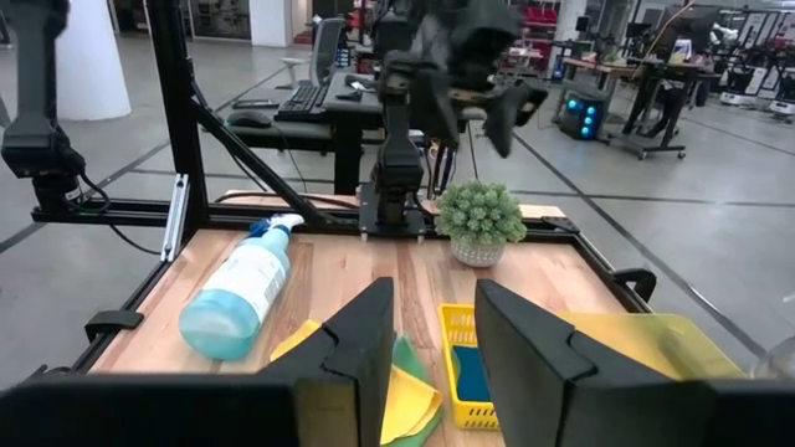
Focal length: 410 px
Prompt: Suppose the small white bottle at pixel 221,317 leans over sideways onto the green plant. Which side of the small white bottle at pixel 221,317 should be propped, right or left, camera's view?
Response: right

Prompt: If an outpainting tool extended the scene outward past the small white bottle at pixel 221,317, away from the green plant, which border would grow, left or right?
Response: left

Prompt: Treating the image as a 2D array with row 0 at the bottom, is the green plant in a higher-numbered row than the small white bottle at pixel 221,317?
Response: yes

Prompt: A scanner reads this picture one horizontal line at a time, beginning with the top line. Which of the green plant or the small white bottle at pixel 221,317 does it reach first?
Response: the green plant

